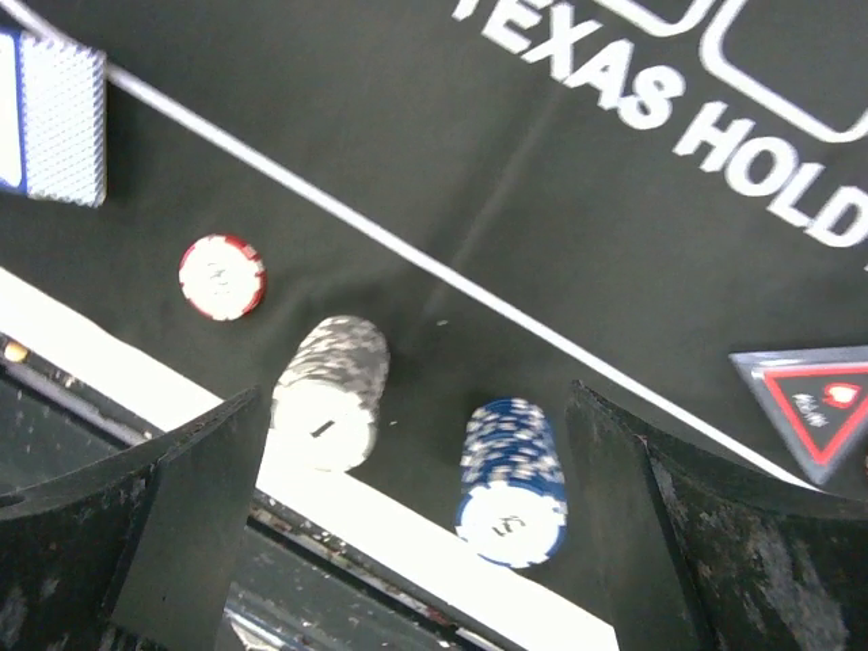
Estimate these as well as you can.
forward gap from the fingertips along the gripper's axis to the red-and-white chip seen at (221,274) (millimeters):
103
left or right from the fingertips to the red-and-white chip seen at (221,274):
left
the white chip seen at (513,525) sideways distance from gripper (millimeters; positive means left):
-35
